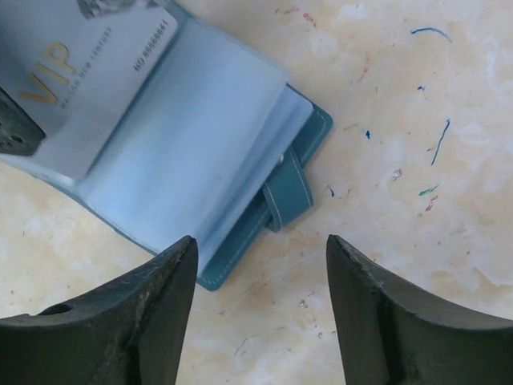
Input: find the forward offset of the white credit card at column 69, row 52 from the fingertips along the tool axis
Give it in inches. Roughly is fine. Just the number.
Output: 2
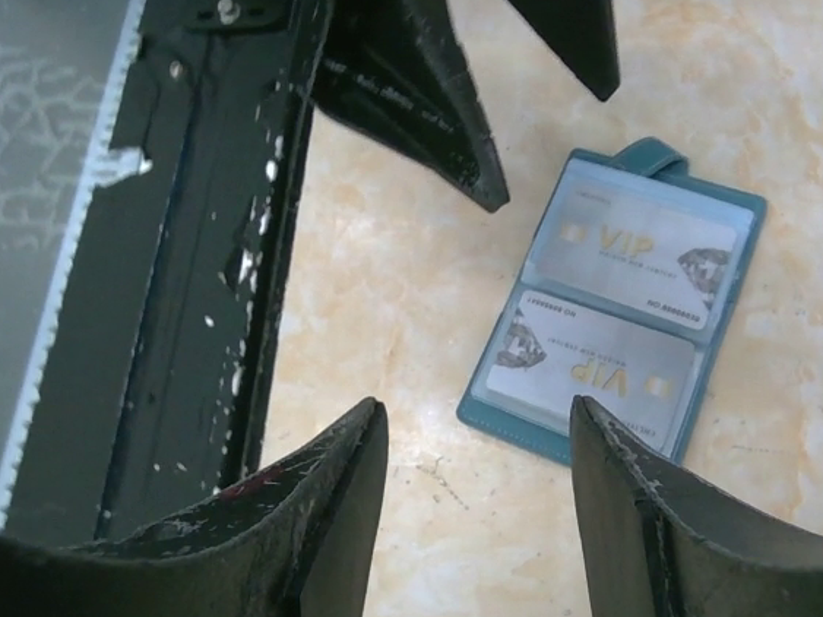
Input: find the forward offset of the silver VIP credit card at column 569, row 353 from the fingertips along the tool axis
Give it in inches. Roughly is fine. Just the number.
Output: 4
